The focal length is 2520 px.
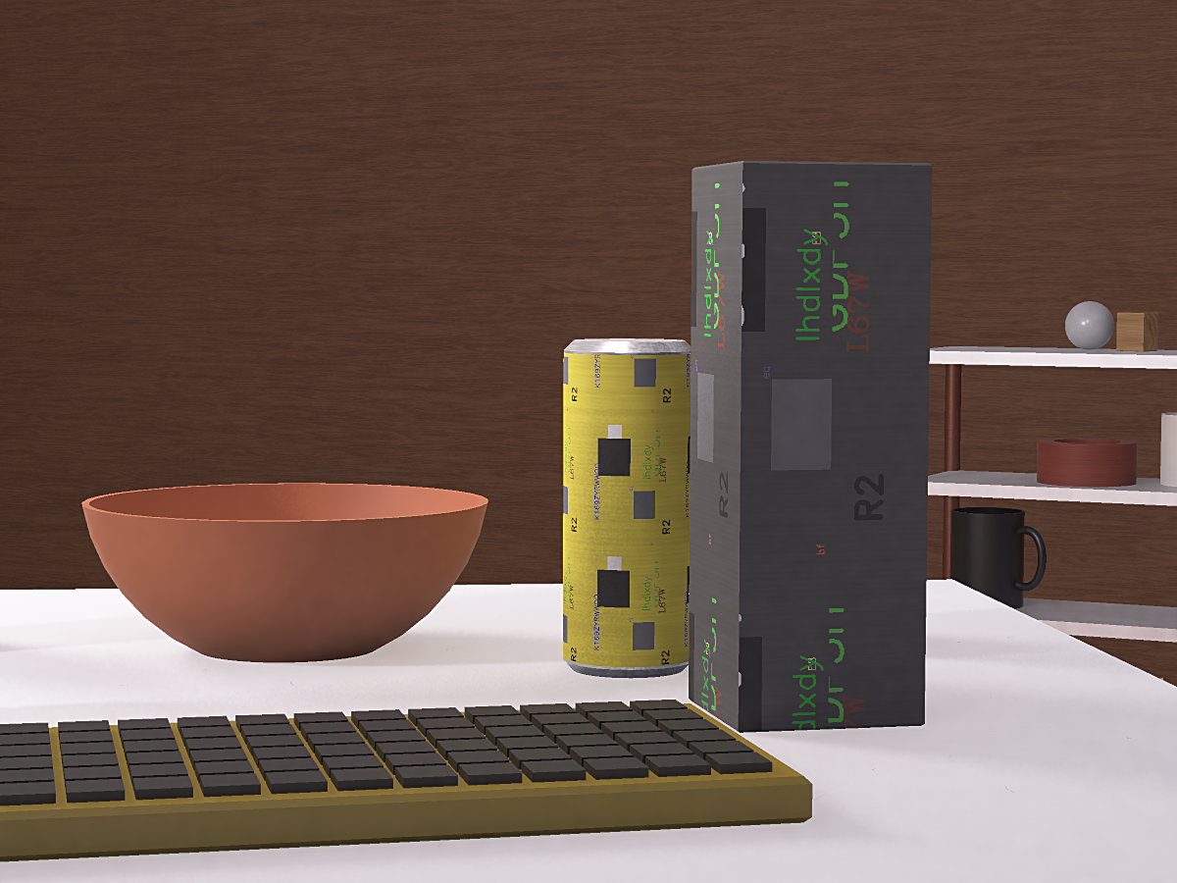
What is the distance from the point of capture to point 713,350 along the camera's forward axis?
0.915 m

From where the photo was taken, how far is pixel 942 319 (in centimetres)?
453.7

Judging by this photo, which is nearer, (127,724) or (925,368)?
(127,724)

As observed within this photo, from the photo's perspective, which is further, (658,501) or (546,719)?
(658,501)

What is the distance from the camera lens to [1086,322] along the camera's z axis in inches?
115.52

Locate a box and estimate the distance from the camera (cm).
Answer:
(809, 443), 88.7 cm

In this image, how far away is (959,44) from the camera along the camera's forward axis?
449.1 cm

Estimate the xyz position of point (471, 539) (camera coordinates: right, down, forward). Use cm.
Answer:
(-4.9, 4.1, 105.5)

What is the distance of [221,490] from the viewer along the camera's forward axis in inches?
45.17

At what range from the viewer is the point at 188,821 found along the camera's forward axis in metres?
0.704

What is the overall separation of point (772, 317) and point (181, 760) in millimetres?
266

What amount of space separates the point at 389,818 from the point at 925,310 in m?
0.293

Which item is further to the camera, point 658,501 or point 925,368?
point 658,501

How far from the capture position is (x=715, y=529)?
915mm

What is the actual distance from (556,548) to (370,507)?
375.7 centimetres

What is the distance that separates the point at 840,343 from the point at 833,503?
5.6cm

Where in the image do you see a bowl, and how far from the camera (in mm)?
(284, 564), 996 mm

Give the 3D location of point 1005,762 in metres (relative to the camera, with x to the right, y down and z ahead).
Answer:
(0.139, 0.107, 0.839)

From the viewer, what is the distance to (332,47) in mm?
5050
